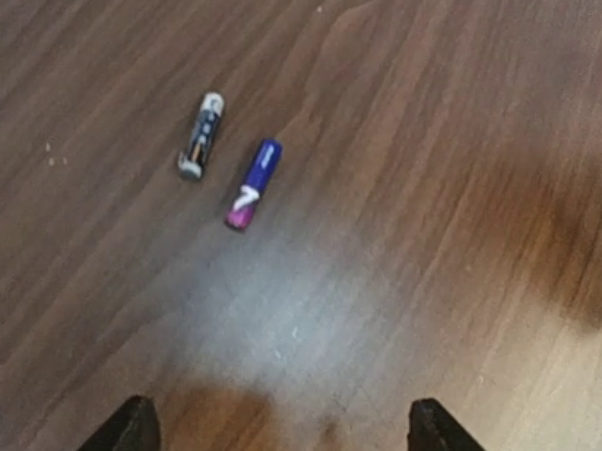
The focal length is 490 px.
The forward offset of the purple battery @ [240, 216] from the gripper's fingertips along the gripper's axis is 12.0 centimetres.
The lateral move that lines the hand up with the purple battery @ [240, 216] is 1.8 centimetres left.
